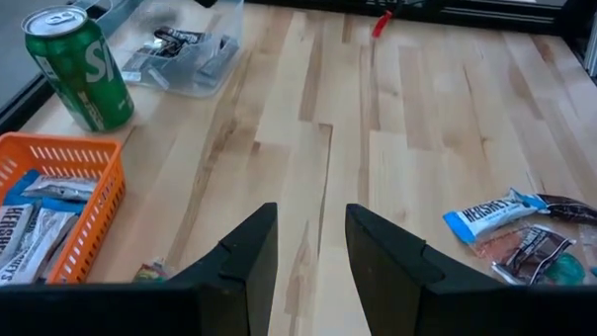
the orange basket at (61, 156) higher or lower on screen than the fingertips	higher
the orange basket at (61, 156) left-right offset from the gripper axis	left by 22.0cm
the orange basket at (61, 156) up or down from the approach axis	down
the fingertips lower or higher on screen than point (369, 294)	higher
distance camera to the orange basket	29.9cm
